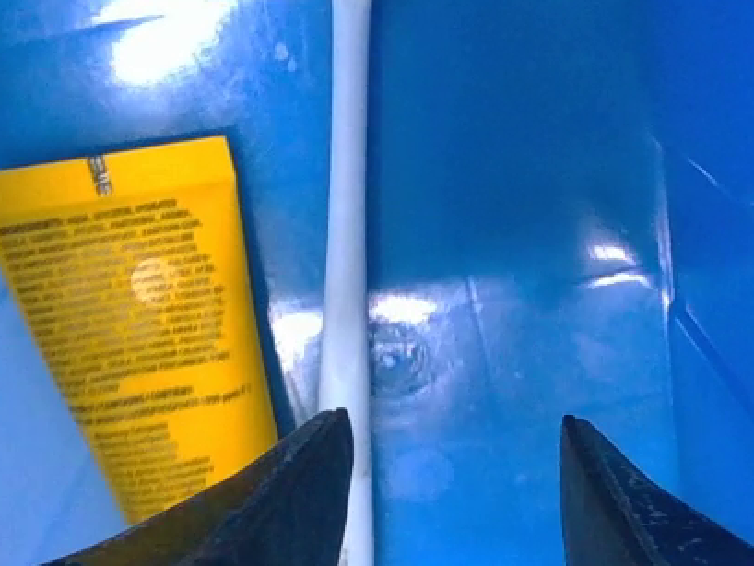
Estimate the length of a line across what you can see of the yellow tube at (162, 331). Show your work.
Actual size ≈ 4.0 cm
Edge pixels: (41, 351), (254, 316)
Size in pixels = √((254 - 41)² + (351 - 316)²) = 216 px
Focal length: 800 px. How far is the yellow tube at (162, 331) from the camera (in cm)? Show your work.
Depth = focal length × actual size / size in pixels = 800 × 4.0 / 216 = 14.8 cm
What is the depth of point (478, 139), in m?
0.153
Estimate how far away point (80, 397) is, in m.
0.152
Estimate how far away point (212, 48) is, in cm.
13.9
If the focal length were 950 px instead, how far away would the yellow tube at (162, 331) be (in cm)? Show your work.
Depth = focal length × actual size / size in pixels = 950 × 4.0 / 216 = 17.6 cm
